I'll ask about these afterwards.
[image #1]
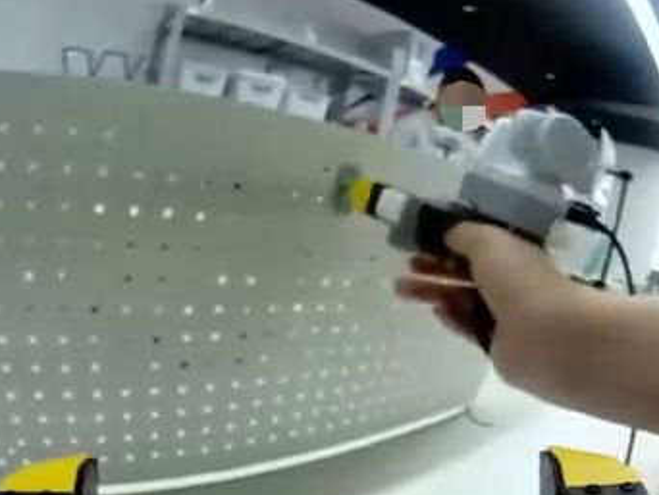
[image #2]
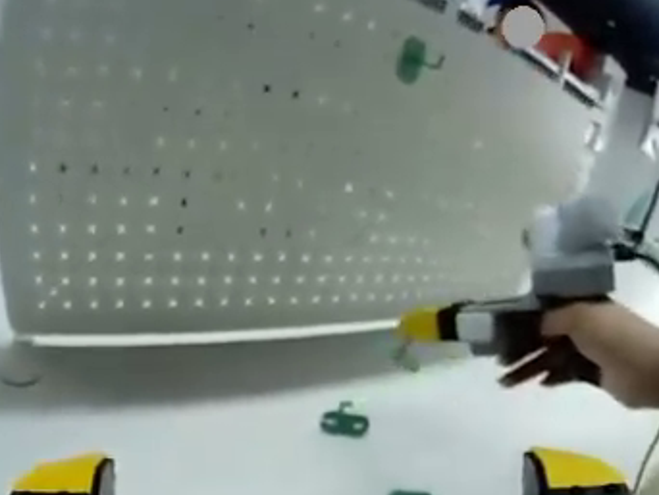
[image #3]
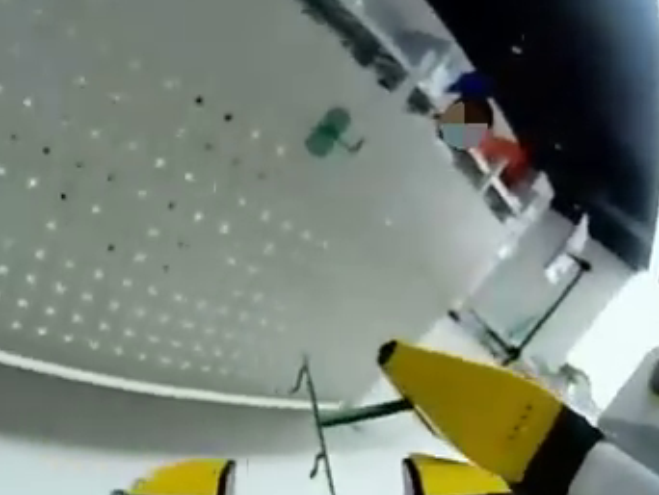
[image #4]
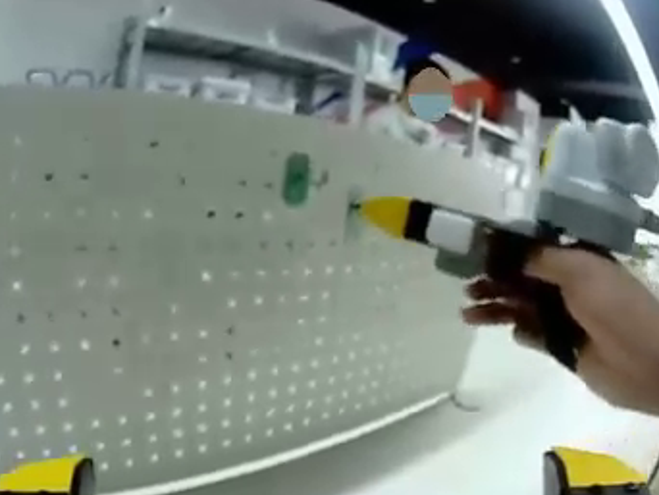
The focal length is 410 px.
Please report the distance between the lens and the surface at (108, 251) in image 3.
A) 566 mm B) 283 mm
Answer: B
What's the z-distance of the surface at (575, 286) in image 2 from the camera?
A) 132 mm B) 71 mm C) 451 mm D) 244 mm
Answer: D
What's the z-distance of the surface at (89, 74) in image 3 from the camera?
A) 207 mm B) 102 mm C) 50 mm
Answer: A
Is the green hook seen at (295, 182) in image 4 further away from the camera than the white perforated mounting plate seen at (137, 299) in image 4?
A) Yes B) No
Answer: A
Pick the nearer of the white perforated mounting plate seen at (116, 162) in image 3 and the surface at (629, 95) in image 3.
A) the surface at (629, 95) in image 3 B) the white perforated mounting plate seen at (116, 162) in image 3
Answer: B
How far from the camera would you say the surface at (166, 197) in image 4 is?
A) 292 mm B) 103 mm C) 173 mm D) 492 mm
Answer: A
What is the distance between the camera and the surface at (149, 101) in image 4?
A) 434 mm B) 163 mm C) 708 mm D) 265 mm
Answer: D
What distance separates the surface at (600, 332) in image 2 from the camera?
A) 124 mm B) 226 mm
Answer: B
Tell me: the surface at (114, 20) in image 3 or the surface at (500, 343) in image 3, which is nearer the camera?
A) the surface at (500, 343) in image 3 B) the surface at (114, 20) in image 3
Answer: B
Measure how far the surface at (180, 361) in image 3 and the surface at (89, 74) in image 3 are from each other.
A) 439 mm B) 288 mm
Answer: B
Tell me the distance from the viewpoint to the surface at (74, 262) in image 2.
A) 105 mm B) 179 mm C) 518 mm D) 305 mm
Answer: D
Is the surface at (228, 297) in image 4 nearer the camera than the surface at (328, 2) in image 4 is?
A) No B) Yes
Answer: B
